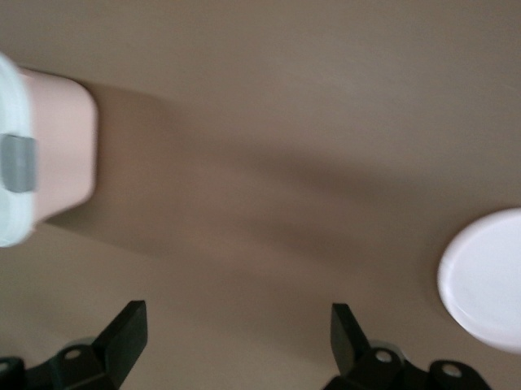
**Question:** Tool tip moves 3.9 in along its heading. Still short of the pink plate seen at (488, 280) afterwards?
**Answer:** yes

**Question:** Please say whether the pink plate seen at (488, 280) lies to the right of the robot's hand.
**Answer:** yes

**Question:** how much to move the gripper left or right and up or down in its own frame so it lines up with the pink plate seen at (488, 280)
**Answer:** 12.2 in right; 3.1 in down

